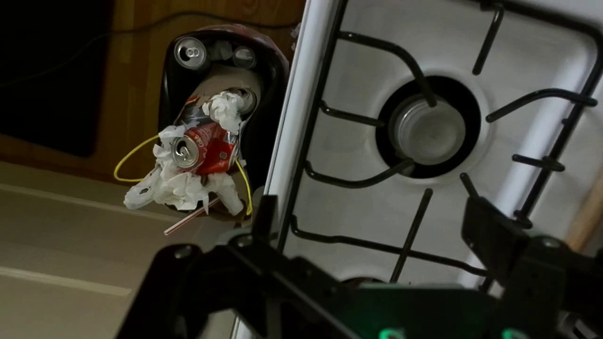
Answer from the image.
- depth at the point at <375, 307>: 7.9 centimeters
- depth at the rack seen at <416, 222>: 35.9 centimeters
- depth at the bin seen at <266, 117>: 63.3 centimeters
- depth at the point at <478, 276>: 38.1 centimeters
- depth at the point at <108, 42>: 113.3 centimeters
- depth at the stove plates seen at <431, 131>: 31.8 centimeters
